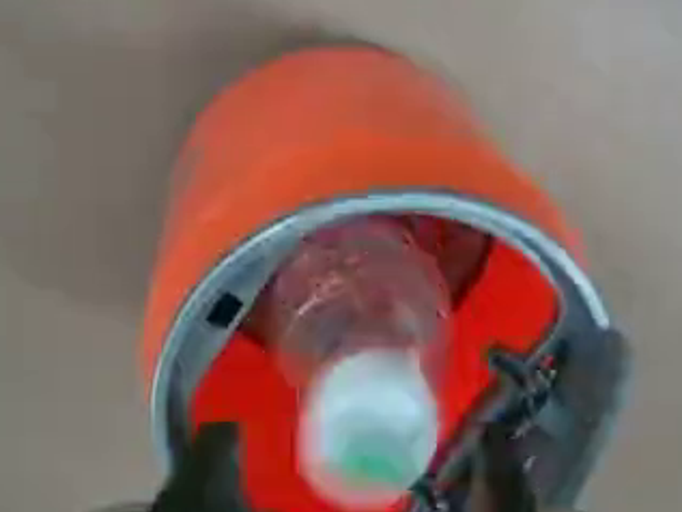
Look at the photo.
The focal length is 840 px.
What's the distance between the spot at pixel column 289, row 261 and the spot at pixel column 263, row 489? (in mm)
About 85 mm
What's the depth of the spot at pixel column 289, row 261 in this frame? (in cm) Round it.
About 28 cm
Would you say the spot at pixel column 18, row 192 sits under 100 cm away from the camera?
Yes
